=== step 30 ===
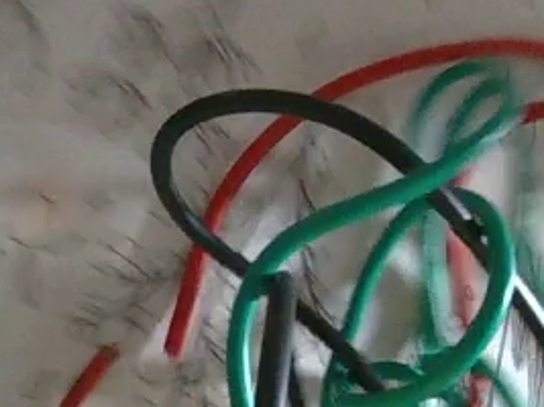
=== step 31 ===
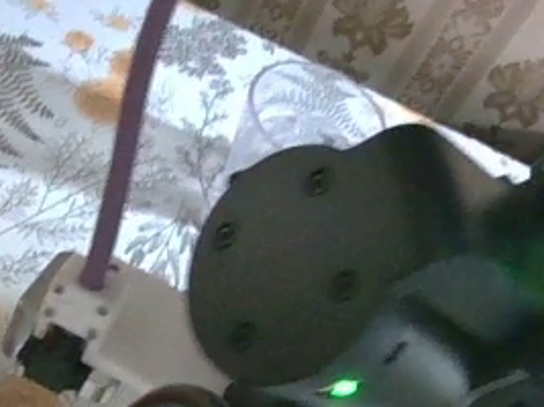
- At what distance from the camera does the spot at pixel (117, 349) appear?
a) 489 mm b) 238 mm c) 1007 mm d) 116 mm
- b
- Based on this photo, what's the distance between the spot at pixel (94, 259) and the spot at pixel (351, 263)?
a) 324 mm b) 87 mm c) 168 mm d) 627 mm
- b
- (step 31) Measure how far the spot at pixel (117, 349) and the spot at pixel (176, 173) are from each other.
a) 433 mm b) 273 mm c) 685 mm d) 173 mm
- b
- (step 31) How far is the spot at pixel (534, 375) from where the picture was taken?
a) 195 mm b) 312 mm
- a
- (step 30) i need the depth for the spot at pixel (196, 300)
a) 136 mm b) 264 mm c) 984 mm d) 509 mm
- a
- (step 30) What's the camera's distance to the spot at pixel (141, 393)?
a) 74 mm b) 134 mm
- b
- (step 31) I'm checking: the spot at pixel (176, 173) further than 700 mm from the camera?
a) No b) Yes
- a
